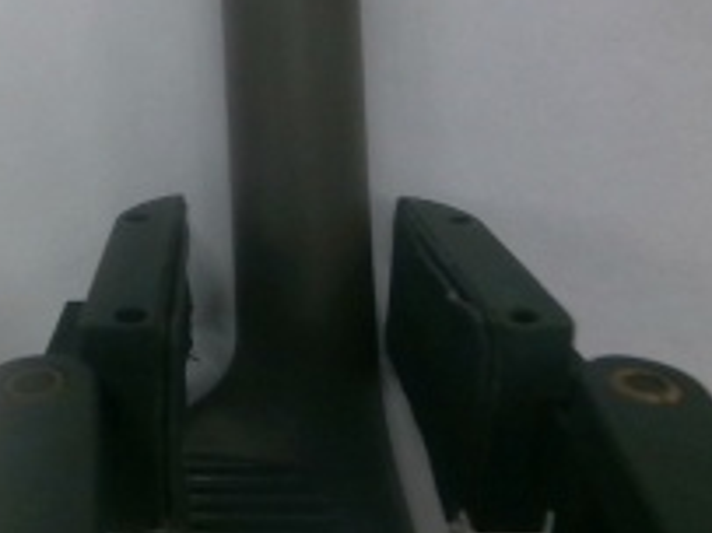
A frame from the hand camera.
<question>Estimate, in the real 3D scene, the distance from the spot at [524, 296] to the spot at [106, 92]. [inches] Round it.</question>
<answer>3</answer>
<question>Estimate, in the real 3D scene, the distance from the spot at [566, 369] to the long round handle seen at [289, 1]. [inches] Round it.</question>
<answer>2</answer>
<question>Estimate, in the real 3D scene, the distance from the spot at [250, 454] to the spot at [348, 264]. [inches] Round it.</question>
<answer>1</answer>
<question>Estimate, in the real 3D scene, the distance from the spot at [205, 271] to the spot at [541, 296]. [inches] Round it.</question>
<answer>2</answer>
